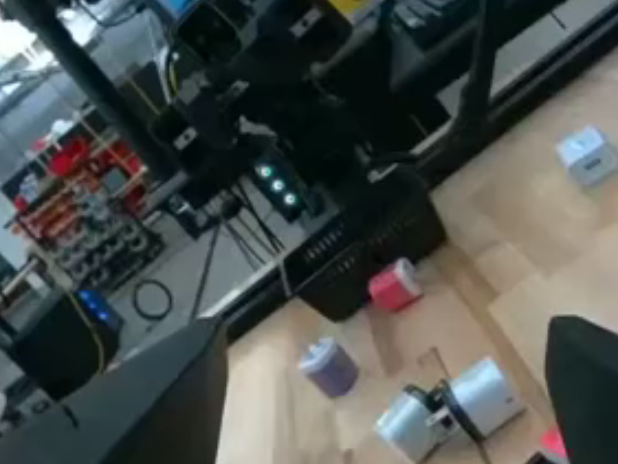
[INFO] pixel [407, 454] z distance from camera (centimetres): 40
[INFO] viewer distance to pixel [5, 106] (centimetres): 394
[INFO] nearest to cam (pixel [583, 240]|pixel [20, 286]): pixel [583, 240]
